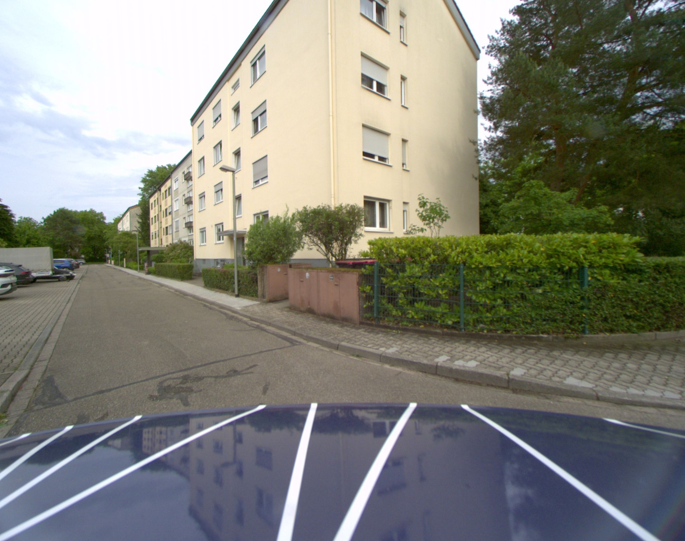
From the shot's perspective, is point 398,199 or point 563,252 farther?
point 398,199

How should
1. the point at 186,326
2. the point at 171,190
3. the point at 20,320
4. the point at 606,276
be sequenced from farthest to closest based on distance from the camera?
the point at 171,190, the point at 20,320, the point at 186,326, the point at 606,276

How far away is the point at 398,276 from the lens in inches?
224

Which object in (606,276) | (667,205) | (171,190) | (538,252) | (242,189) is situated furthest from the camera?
(171,190)

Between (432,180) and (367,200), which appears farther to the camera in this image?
(432,180)

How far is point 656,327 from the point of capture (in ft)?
15.9

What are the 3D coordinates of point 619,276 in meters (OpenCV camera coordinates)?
(4.19, 0.08, 4.93)

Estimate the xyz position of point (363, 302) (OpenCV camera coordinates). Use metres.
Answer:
(0.37, 0.62, 5.86)

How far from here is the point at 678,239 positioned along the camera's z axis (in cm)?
1222

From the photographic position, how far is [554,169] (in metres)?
11.8

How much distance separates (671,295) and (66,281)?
94.0 ft

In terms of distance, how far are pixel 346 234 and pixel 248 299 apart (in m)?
4.42

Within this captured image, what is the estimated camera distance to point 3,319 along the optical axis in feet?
25.3

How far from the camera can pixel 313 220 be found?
274 inches

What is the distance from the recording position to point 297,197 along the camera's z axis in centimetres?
1216

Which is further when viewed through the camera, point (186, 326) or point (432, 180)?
point (432, 180)

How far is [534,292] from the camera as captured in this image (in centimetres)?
544

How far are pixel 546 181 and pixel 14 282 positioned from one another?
21433 millimetres

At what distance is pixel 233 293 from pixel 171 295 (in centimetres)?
419

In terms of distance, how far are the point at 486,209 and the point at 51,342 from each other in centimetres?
3452

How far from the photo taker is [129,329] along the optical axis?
20.8 feet

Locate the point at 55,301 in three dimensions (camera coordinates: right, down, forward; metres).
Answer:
(-11.84, 1.27, 11.01)

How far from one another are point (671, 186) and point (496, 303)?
1141cm
